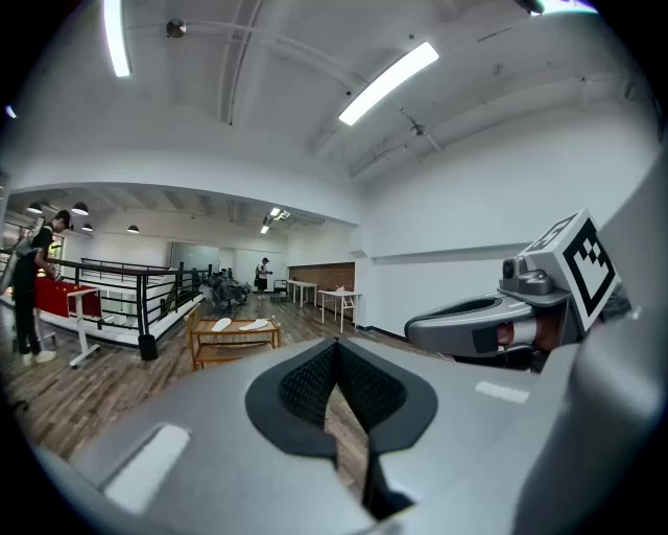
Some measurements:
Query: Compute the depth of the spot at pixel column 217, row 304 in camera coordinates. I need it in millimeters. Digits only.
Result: 3187
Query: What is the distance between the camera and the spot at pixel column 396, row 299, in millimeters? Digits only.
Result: 2620
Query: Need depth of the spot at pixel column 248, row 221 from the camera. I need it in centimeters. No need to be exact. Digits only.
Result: 595
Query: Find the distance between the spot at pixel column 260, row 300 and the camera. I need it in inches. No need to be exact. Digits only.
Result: 215
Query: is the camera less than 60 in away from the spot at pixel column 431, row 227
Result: no
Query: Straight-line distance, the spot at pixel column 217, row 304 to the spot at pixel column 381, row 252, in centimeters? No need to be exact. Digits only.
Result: 387
